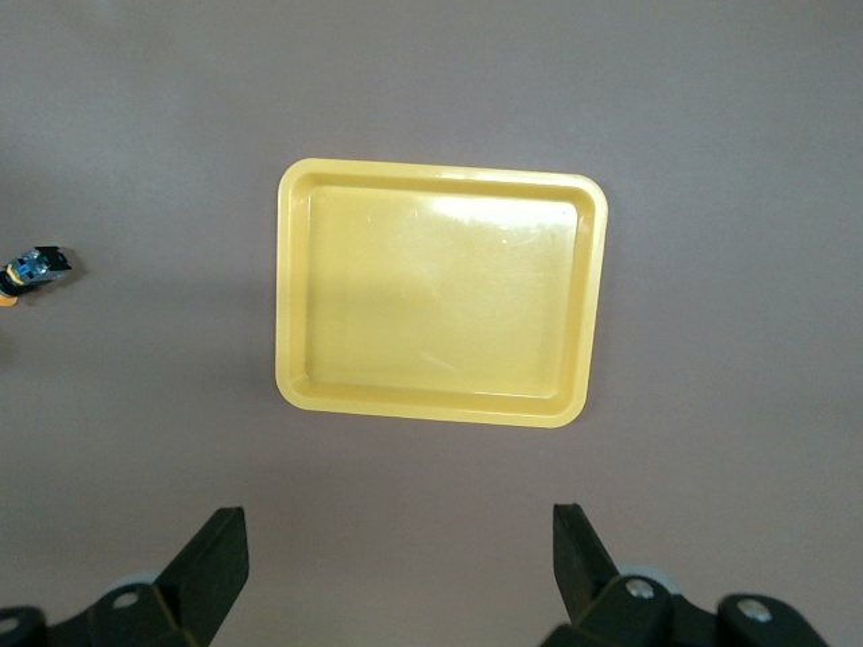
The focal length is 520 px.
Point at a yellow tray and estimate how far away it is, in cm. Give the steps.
Position in the image: (440, 290)
Edges: (277, 282), (597, 303)
Span in pixels = √((597 − 277)² + (303 − 282)²) = 321 px
Actual span ≈ 33.2 cm
Distance = focal length × actual span / span in pixels = 520 × 33.2 / 321 = 53.8 cm
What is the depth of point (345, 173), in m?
0.525
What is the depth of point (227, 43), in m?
0.534
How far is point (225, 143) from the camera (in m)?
0.550
